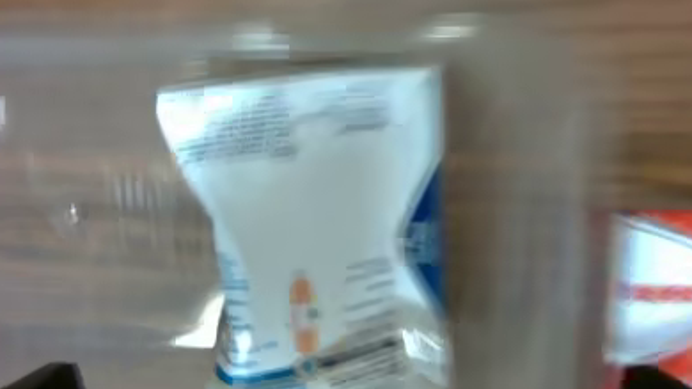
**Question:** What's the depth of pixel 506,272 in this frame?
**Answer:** roughly 21.8 cm

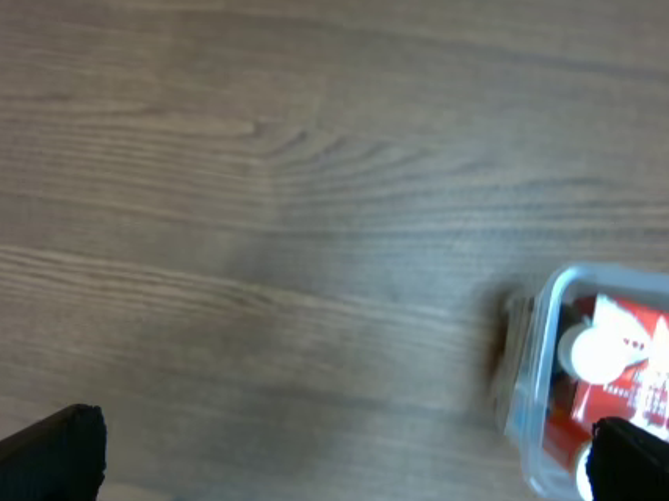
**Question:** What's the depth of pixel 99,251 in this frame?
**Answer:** roughly 38.8 cm

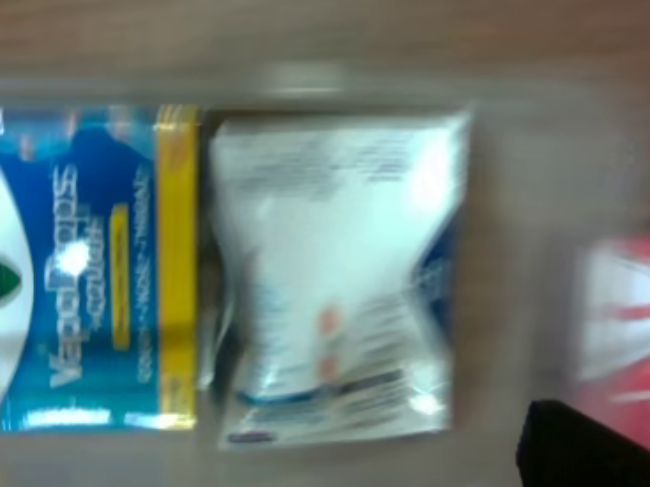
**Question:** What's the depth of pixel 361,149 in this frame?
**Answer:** roughly 18.1 cm

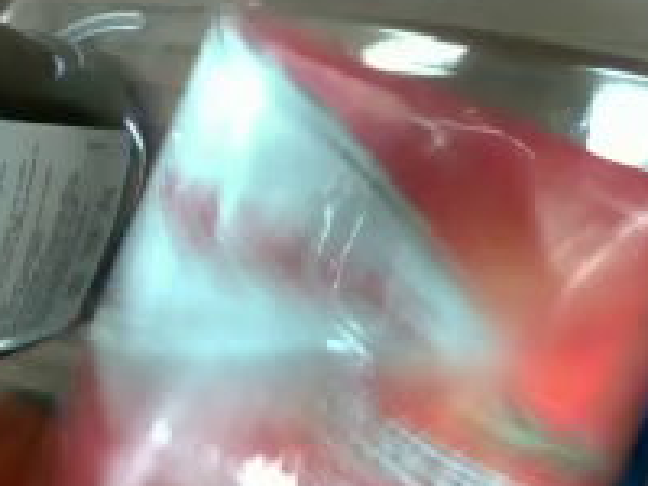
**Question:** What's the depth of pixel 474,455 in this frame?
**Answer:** roughly 14.1 cm

